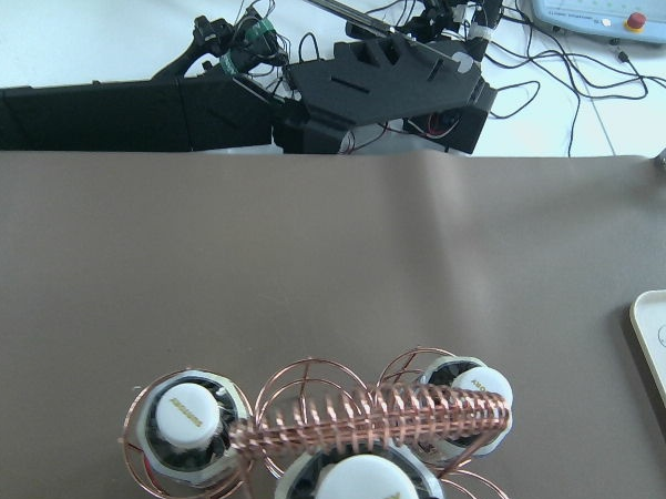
> What depth does the camera see pixel (144, 155) at? Give it in mm.
589 millimetres
> I'm trying to figure out if pixel (93, 145) or pixel (613, 359) is closer to the camera. Which?
pixel (613, 359)
> Find which of pixel (629, 457) and pixel (246, 138) lies farther from the camera.
pixel (246, 138)
> Find which of pixel (369, 400) and pixel (456, 378) lies farther from the camera.
pixel (456, 378)
> If you stretched a string from pixel (369, 400) straight to pixel (629, 457), how long would it be? Give it in mm.
419 millimetres
> Estimate, in the real 3D scene, the distance from pixel (456, 378) to pixel (613, 359). Give it in mm.
334 millimetres
> Next, the distance between pixel (246, 138) and pixel (93, 145). Give it in mm.
188 millimetres
